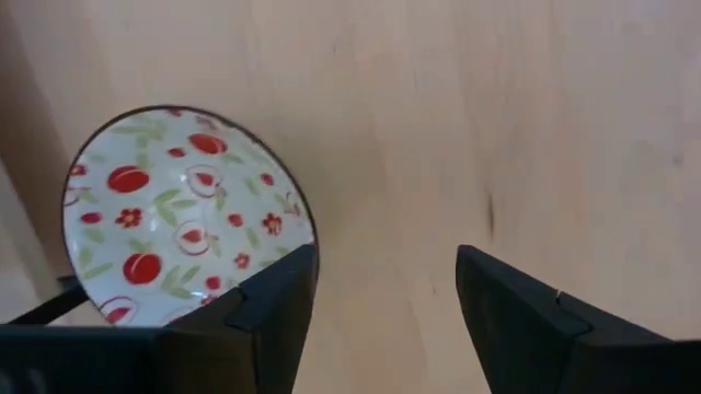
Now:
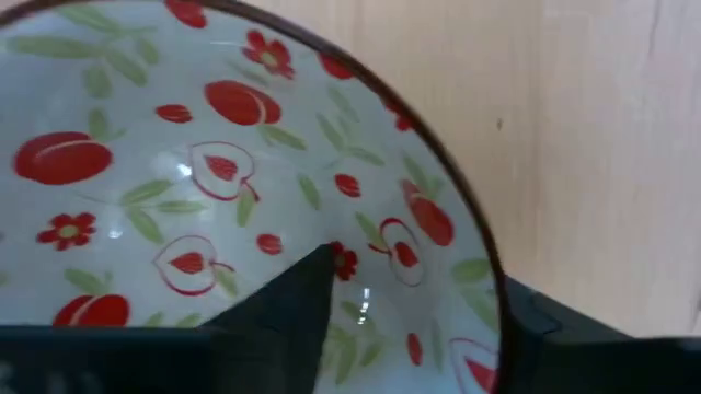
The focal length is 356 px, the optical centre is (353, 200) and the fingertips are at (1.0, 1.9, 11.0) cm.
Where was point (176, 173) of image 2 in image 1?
[181, 184]
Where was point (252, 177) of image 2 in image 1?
[221, 182]
